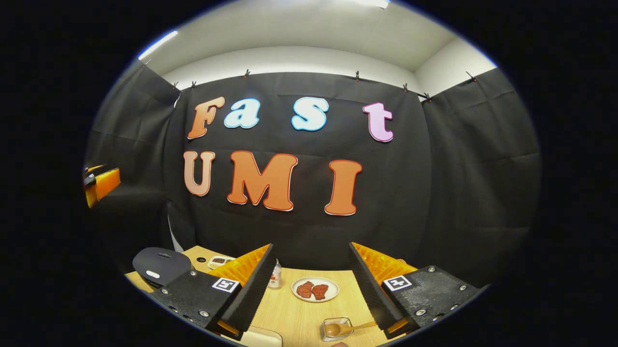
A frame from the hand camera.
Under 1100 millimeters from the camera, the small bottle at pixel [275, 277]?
yes
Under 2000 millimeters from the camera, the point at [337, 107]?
yes
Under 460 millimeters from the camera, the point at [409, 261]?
no
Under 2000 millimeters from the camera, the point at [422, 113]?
yes
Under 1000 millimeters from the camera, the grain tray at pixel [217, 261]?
yes
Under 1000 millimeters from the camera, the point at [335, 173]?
yes
